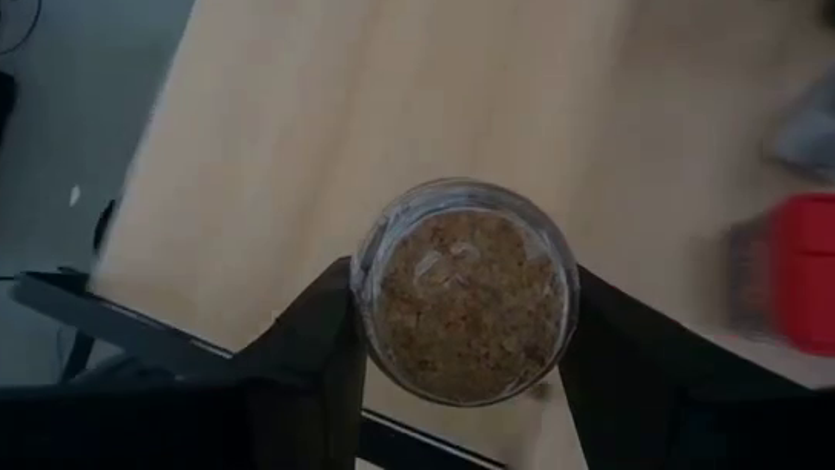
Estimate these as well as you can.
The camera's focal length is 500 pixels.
- Looking at the picture, what's the actual width of the tiny brownish jar at <464, 294>? I need it in mm. Return JSON.
- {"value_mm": 35}
- The tiny brownish jar at <464, 294> is how far from the camera? I need it in mm. Return JSON.
- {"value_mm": 77}
